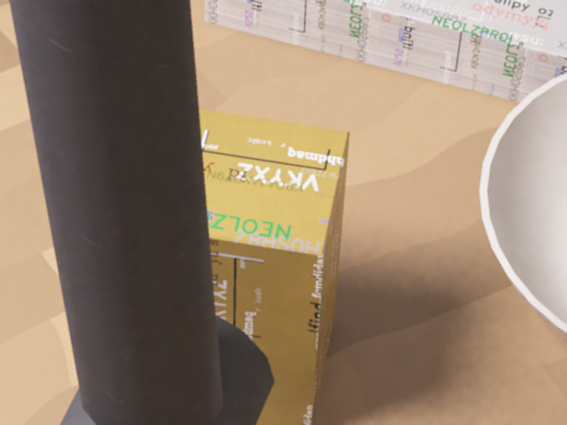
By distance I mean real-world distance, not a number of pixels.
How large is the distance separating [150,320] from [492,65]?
1.172 feet

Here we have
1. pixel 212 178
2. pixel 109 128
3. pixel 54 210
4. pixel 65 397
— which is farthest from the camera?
pixel 65 397

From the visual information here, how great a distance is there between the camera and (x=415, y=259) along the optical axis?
0.83m

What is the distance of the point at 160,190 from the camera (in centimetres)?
52.0

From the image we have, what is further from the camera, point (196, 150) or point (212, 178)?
point (212, 178)

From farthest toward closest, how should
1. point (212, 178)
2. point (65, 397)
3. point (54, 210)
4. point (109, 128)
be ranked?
point (65, 397) > point (212, 178) > point (54, 210) > point (109, 128)

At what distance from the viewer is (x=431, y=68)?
88.9 centimetres

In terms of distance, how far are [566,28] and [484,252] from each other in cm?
11.7

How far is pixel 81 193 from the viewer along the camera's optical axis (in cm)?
51.8

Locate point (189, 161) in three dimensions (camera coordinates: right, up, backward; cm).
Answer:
(-2.6, 1.4, -52.3)

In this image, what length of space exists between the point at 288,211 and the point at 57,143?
0.19m

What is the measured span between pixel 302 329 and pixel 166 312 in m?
0.16

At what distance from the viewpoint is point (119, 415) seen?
0.60m

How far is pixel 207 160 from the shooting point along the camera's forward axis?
0.70 metres

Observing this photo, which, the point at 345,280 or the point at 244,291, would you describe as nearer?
the point at 244,291

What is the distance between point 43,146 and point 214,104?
36.9cm

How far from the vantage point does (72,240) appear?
21.22 inches

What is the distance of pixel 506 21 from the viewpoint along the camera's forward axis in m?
0.87

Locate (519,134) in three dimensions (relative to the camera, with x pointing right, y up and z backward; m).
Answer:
(0.103, 0.034, -0.818)

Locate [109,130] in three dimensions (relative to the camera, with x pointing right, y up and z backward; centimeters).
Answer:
(-4.6, 2.2, -49.6)

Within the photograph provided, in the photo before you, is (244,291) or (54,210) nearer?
(54,210)

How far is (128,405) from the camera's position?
0.59m

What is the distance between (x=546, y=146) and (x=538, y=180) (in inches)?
0.63
